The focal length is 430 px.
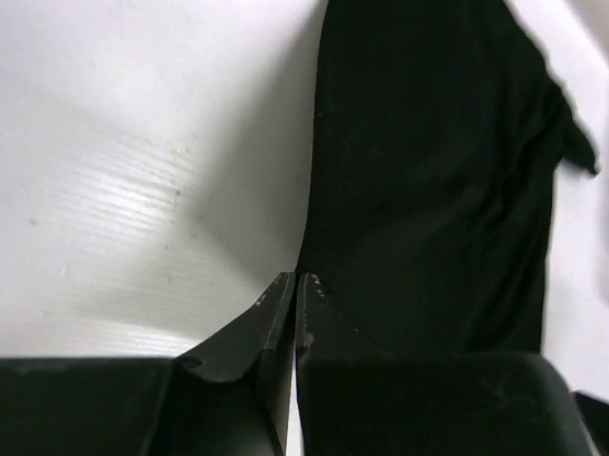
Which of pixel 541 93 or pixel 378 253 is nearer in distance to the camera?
pixel 378 253

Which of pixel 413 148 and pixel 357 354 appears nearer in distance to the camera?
pixel 357 354

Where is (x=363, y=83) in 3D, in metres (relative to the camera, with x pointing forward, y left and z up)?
(0.301, -0.041, 0.102)

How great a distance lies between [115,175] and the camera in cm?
21.1

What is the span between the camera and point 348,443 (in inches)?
1.15

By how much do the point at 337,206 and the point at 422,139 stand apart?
10.2 cm

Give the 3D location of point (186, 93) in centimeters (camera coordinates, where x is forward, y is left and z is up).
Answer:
(23.4, 6.4, 7.3)

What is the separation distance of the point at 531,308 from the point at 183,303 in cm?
35.2

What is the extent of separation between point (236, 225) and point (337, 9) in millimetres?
171

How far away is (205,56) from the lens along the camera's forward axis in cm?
24.1

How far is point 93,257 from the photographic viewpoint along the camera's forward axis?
20.4cm

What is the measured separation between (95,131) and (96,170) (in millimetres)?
18

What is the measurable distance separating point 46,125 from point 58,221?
4.4 centimetres

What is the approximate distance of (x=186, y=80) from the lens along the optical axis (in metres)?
0.234

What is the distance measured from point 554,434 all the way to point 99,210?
0.213 m

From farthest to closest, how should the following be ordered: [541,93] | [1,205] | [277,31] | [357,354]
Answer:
[541,93] > [277,31] > [1,205] > [357,354]

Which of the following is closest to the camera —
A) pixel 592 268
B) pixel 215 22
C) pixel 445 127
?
pixel 215 22

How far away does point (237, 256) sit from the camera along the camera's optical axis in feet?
0.814

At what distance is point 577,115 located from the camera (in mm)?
532

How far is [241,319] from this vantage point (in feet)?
0.327

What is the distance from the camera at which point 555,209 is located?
0.490m

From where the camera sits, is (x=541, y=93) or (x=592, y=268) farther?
(x=592, y=268)

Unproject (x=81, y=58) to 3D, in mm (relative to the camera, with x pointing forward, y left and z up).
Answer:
(204, 106, 81)
